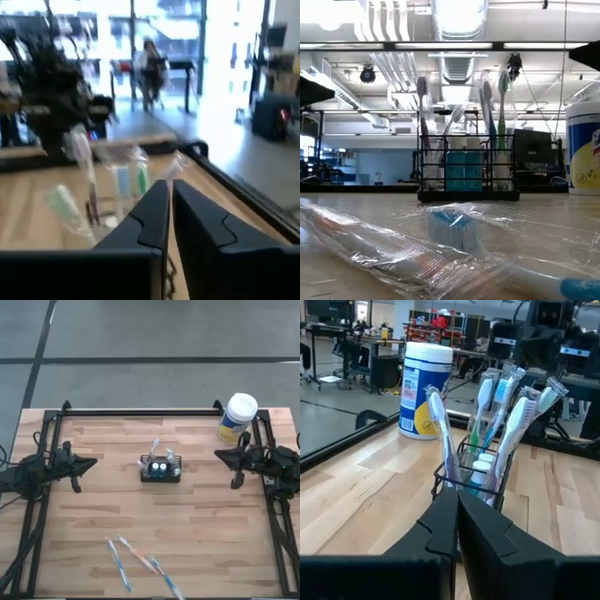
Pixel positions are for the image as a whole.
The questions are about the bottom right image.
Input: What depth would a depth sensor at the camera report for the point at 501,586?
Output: 5.9 cm
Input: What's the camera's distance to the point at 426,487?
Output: 49.7 cm
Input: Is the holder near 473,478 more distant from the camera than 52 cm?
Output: No
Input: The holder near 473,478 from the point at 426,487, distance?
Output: 18.5 cm
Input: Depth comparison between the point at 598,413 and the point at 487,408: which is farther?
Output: The point at 598,413
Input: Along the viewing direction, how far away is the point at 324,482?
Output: 45.5 cm
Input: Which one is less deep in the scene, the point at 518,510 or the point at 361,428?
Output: The point at 518,510
